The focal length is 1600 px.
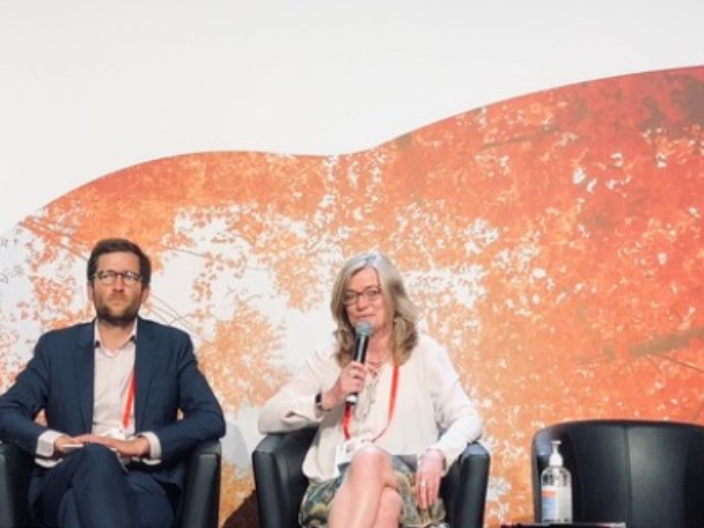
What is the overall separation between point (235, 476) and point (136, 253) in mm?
852

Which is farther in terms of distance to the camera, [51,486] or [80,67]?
[80,67]

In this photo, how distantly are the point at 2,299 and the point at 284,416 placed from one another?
1.13 metres

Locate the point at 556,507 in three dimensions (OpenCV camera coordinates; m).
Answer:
(0.48, 0.58, 3.80)

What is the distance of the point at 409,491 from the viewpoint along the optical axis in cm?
436

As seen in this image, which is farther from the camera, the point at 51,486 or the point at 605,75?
the point at 605,75

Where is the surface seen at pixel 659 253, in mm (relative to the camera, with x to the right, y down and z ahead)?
(994, -33, 5223)

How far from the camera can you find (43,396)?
4.66m

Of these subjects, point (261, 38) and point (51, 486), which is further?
point (261, 38)

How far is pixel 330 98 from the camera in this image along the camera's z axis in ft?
17.2

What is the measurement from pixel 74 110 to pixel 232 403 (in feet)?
3.56

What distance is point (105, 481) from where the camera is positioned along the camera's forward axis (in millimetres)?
4172

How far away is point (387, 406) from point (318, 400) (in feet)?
0.66

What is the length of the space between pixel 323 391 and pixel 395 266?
0.56 m

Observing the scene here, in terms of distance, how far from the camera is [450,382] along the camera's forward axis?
464cm

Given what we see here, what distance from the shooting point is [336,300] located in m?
4.68

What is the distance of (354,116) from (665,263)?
112 centimetres

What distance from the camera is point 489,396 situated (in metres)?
5.16

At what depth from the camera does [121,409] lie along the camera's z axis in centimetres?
468

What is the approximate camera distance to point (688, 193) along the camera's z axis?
5.24 m

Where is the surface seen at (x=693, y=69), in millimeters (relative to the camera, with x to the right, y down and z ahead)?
(1114, -635, 5290)
